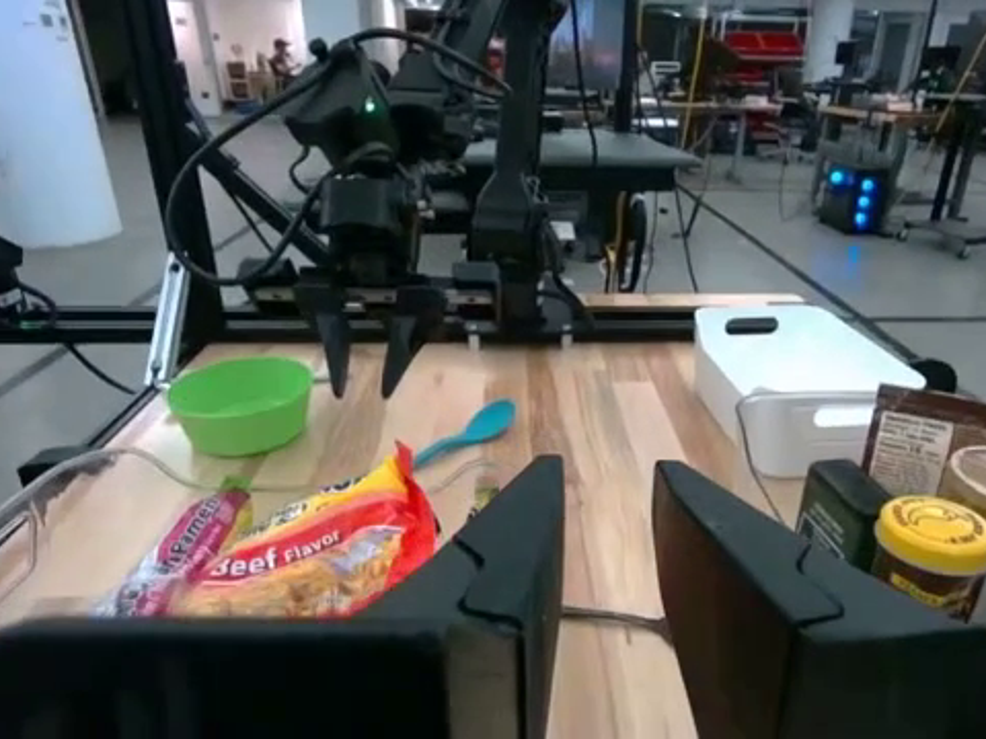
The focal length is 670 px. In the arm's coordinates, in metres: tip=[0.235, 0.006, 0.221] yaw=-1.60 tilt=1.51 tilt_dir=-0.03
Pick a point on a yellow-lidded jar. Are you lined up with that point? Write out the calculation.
Yellow-lidded jar: at (933, 561)
Spot straight below the gripper: below the picture
Gap right in the picture: about 0.165 m
Gap up in the picture: about 0.146 m
Picture right, in the arm's axes = (cos(yaw), sin(yaw)) = (cos(-1.60), sin(-1.60)) = (-0.029, -1.000)
Picture up, in the arm's axes = (-sin(yaw), cos(yaw)) = (1.000, -0.029)
Move = gap right * picture right + gap up * picture up = 0.165 * (-0.029, -1.000) + 0.146 * (1.000, -0.029) = (0.141, -0.169) m
Goal = tip + move = (0.235, 0.006) + (0.141, -0.169) = (0.376, -0.163) m
Length of the move = sqrt(0.141^2 + (-0.169)^2) = 0.220 m
Lined up (within 0.02 m)? 0.220 >= 0.02, so no
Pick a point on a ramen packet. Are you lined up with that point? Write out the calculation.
Ramen packet: at (339, 542)
Spot straight below the gripper: below the picture
Gap right in the picture: about -0.097 m
Gap up in the picture: about 0.136 m
Picture right, in the arm's axes = (cos(yaw), sin(yaw)) = (cos(-1.60), sin(-1.60)) = (-0.029, -1.000)
Picture up, in the arm's axes = (-sin(yaw), cos(yaw)) = (1.000, -0.029)
Move = gap right * picture right + gap up * picture up = -0.097 * (-0.029, -1.000) + 0.136 * (1.000, -0.029) = (0.139, 0.093) m
Goal = tip + move = (0.235, 0.006) + (0.139, 0.093) = (0.374, 0.099) m
Length of the move = sqrt(0.139^2 + 0.093^2) = 0.167 m
Lined up (within 0.02 m)? 0.167 >= 0.02, so no
